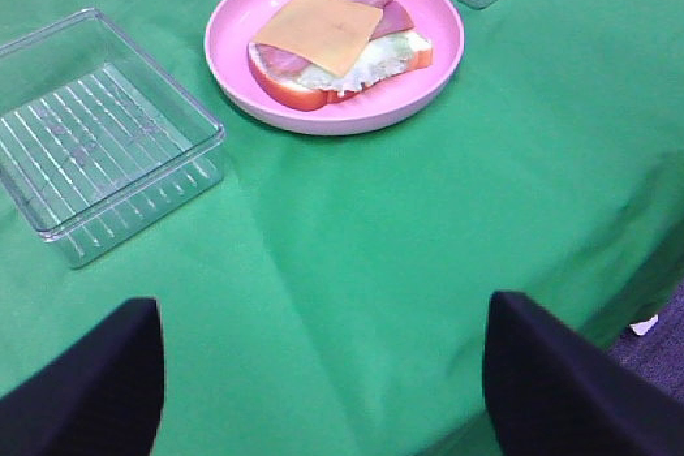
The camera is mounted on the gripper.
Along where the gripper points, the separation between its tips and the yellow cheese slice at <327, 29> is 42.7 centimeters.
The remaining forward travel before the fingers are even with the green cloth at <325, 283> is 25.4 centimeters.
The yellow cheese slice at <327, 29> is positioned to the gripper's right.
